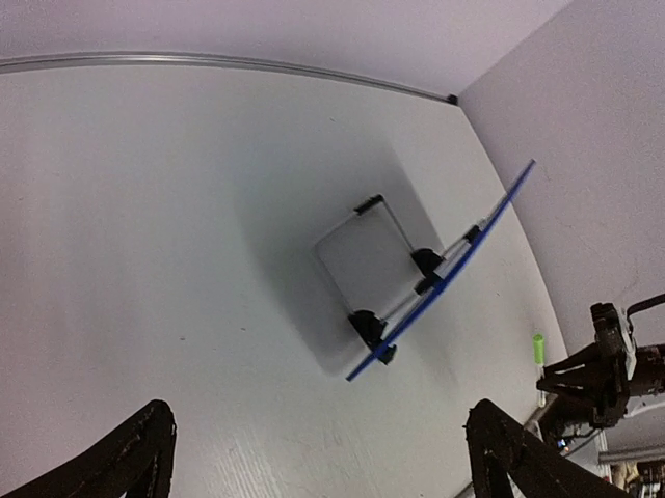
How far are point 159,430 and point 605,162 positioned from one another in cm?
86.8

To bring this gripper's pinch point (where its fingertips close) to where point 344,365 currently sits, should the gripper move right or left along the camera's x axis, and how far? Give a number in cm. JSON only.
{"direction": "right", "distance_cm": 2.4}

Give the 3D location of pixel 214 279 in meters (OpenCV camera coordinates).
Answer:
(-0.113, 0.038, 0.355)

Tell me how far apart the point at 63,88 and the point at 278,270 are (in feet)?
1.197

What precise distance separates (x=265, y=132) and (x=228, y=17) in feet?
0.664

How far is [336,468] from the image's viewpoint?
33.3 centimetres

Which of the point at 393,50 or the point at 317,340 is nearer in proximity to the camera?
the point at 317,340

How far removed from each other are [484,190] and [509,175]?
15.6 cm

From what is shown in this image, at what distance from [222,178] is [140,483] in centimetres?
36.8

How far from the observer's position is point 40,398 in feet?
0.727

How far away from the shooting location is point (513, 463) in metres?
0.065

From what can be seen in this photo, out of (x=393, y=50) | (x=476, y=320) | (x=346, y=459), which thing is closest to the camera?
(x=346, y=459)

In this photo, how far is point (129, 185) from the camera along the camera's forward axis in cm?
34.3

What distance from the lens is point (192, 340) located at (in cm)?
31.9

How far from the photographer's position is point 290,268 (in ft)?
1.326

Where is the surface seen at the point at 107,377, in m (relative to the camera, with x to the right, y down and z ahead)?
(-0.196, 0.122, 0.264)

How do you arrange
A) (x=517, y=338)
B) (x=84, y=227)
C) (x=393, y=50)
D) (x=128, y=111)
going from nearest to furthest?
(x=84, y=227) → (x=128, y=111) → (x=517, y=338) → (x=393, y=50)

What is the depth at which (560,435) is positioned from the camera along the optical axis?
52.9cm

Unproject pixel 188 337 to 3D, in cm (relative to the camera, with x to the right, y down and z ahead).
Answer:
(-13.1, 9.2, 31.8)

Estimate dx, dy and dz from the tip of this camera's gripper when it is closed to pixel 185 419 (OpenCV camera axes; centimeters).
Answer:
(-12.9, 11.3, 19.1)

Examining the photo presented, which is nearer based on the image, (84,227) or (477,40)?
(84,227)

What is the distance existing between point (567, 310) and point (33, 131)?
1048 millimetres

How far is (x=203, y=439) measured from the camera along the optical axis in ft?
0.934

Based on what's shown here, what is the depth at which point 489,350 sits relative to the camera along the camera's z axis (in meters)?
0.531

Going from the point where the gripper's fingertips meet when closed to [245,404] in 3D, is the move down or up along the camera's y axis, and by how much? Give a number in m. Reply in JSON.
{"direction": "down", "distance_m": 0.108}

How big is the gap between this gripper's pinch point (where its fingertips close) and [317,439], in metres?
0.292

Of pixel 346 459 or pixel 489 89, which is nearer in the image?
pixel 346 459
